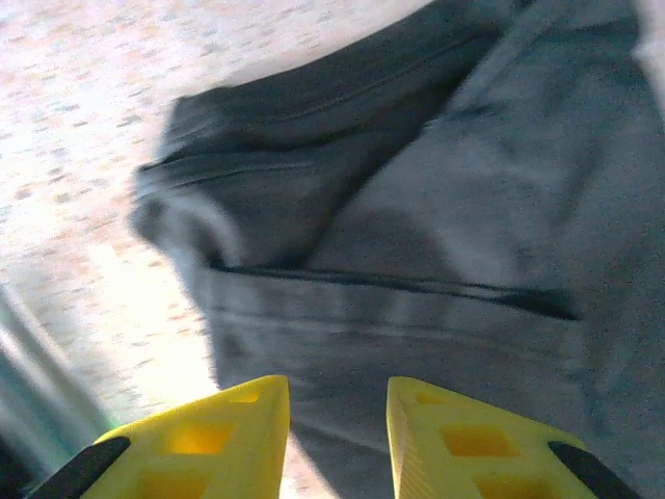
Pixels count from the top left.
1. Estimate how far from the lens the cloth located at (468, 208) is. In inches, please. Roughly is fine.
7 in
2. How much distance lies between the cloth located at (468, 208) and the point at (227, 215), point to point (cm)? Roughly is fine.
10 cm
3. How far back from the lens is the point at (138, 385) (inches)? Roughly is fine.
7 in
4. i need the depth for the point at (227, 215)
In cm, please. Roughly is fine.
15 cm
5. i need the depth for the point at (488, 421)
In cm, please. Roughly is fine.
7 cm
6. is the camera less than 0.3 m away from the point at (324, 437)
yes
